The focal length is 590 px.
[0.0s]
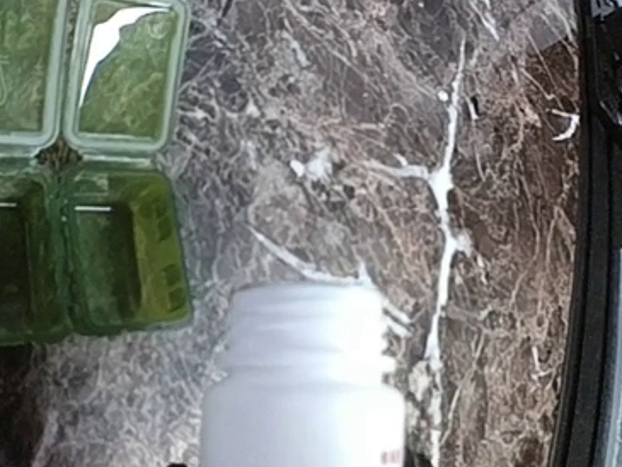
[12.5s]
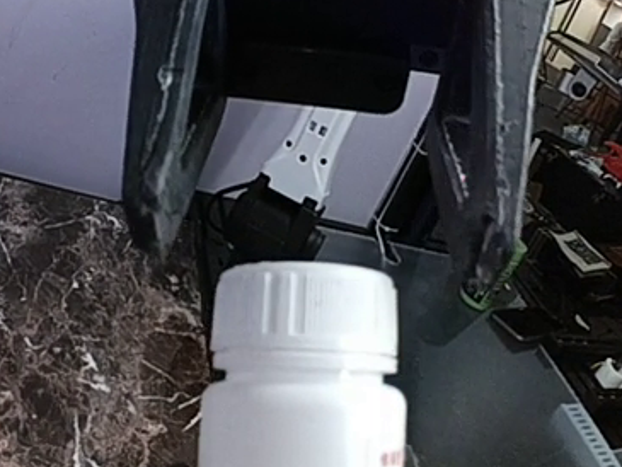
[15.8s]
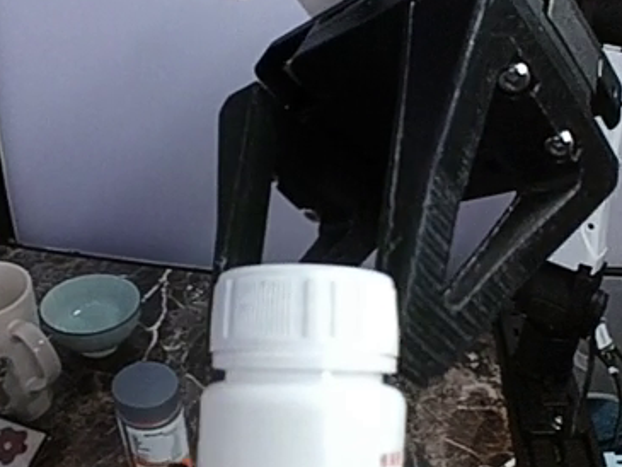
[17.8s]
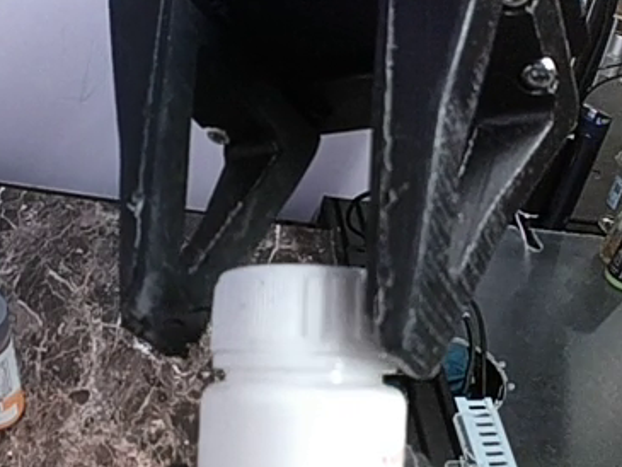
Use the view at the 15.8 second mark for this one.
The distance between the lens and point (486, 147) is 5.3 in.
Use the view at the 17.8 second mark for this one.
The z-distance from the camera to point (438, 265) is 3.1 in.
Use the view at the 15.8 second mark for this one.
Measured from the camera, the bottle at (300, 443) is 3.0 in away.
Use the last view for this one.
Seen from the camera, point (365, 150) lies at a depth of 29.8 in.
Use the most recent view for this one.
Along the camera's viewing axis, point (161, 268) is 4.1 in out.
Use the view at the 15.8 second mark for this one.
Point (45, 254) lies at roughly 30.2 in from the camera.
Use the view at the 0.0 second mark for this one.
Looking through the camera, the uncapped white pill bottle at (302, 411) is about 3.0 in away.
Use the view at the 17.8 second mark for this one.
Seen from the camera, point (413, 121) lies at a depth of 3.0 in.
